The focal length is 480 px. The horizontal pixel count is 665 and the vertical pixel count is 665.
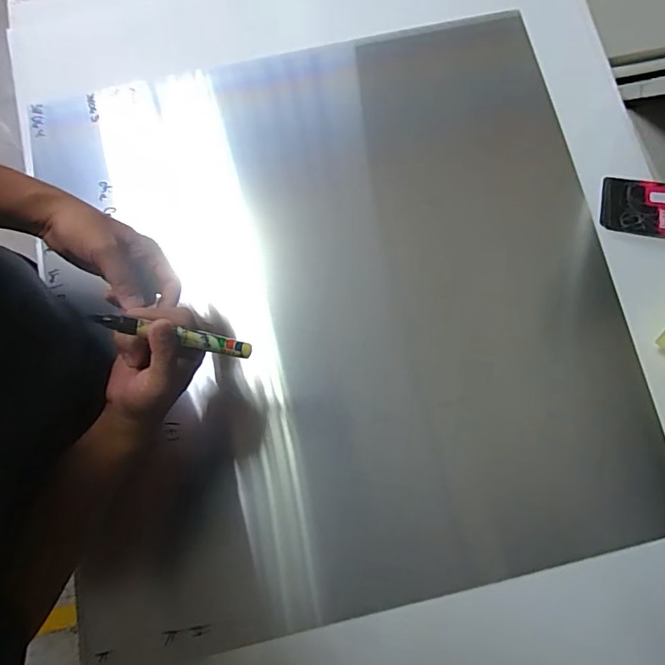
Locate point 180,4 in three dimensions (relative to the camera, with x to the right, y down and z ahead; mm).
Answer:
(-216, -467, 674)

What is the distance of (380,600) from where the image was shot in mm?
553

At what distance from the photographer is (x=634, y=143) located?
62.1 cm

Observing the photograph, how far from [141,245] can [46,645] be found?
4.325 feet

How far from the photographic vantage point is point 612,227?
0.592m

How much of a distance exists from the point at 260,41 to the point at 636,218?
1.867 ft

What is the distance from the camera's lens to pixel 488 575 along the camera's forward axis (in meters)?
0.557

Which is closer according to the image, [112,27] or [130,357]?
[130,357]

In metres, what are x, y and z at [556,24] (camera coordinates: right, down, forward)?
(0.310, -0.426, 0.639)

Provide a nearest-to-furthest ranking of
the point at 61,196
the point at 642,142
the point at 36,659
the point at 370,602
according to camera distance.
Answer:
the point at 61,196
the point at 370,602
the point at 642,142
the point at 36,659

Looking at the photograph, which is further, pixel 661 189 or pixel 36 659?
pixel 36 659

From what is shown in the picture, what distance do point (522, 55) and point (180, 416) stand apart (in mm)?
643

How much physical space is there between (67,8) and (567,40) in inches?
27.22

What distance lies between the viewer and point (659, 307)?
0.578 metres

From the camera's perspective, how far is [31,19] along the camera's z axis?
0.646 meters

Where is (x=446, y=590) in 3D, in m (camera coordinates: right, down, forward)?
(0.128, 0.287, 0.547)

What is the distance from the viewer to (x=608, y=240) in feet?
1.964

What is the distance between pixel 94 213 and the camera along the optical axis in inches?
17.07

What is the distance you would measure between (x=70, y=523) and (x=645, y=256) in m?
0.698

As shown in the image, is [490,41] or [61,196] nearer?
[61,196]

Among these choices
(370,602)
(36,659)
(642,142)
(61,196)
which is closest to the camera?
(61,196)

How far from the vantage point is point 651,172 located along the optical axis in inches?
24.32
